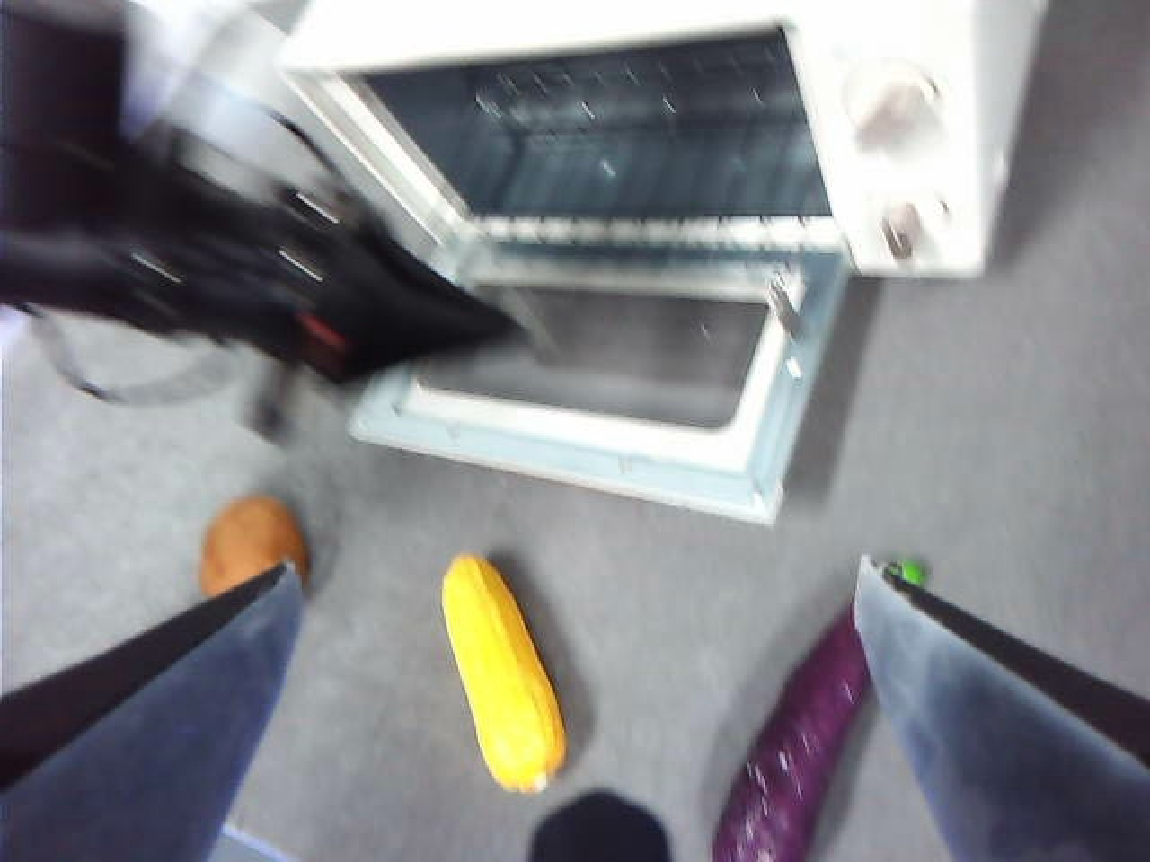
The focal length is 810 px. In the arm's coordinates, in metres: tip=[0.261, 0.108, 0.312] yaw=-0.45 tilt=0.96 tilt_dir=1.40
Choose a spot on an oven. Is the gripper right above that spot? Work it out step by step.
Oven: at (863, 108)
Where the gripper would land: (812, 793)
Offset right in the picture ~ 0.073 m
Offset up in the picture ~ 0.243 m
Picture right, in the arm's axes = (cos(yaw), sin(yaw)) = (cos(-0.45), sin(-0.45)) = (0.900, -0.435)
Picture up, in the arm's axes = (-sin(yaw), cos(yaw)) = (0.435, 0.900)
Move = offset right * picture right + offset up * picture up = 0.073 * (0.900, -0.435) + 0.243 * (0.435, 0.900) = (0.171, 0.187) m
New position = tip + move = (0.261, 0.108) + (0.171, 0.187) = (0.432, 0.295) m
Distance to move = sqrt(0.171**2 + 0.187**2) = 0.253 m
Lined up (within 0.02 m)? 0.253 >= 0.02, so no
